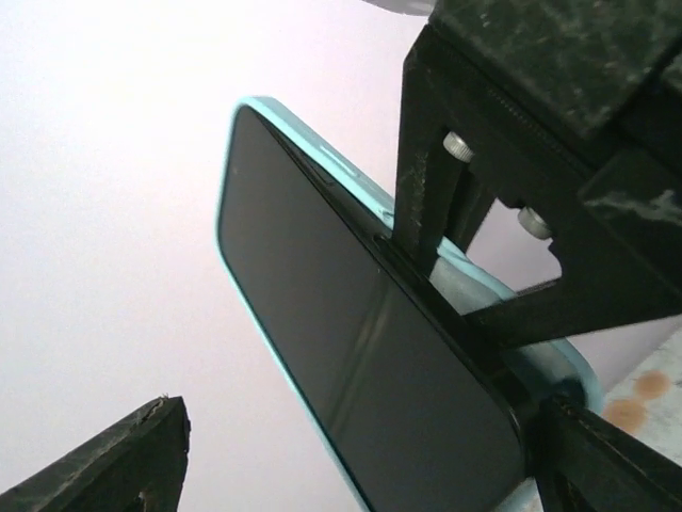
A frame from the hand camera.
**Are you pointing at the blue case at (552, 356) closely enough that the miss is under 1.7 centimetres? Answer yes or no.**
No

